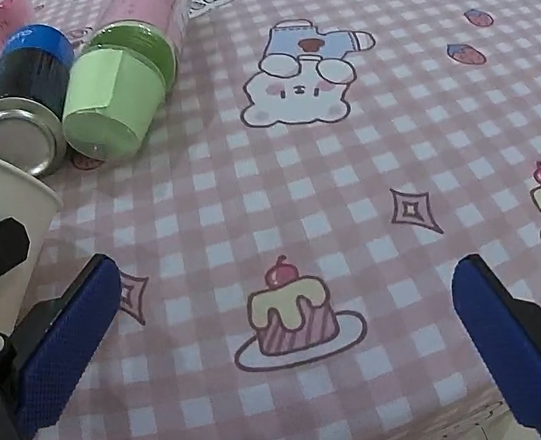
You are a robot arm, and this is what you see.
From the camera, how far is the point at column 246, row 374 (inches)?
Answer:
approx. 6.3 in
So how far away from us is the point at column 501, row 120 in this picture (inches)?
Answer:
approx. 8.8 in
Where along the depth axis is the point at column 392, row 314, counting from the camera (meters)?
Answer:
approx. 0.168 m
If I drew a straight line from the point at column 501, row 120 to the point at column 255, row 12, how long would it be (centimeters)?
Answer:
approx. 23.3 cm
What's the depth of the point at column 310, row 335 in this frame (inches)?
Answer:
approx. 6.6 in
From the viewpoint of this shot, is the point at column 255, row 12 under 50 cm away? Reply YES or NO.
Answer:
YES
